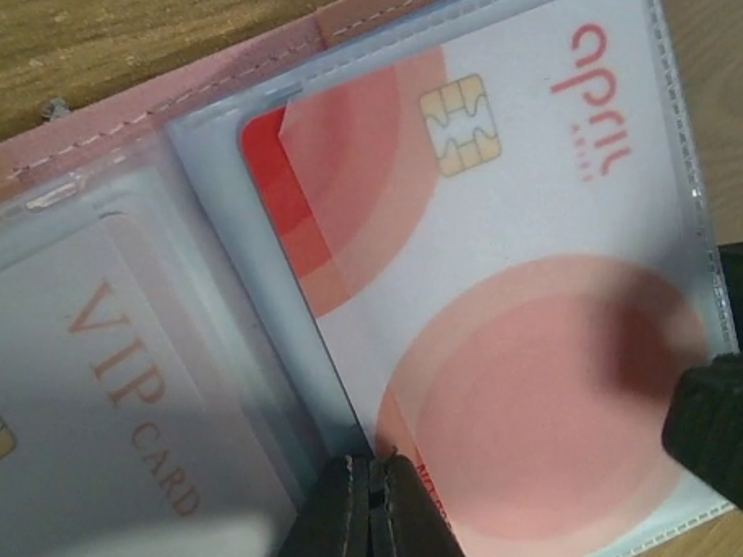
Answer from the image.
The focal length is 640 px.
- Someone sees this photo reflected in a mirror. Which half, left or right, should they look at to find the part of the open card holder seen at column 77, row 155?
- right
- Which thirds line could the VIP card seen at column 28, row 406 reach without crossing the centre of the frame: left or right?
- left
